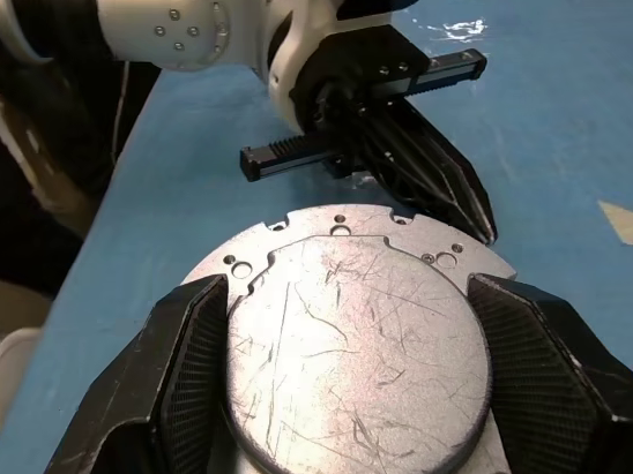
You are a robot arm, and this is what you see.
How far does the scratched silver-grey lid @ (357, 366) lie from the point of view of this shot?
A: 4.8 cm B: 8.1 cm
B
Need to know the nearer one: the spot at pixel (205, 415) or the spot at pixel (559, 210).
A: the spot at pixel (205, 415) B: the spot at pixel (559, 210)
A
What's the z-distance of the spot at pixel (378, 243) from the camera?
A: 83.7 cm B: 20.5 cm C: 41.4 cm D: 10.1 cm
D
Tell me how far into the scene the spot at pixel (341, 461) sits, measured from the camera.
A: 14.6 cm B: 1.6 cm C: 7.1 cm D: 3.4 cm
C
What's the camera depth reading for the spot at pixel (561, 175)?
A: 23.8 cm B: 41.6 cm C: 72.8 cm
A
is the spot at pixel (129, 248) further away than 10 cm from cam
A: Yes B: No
A
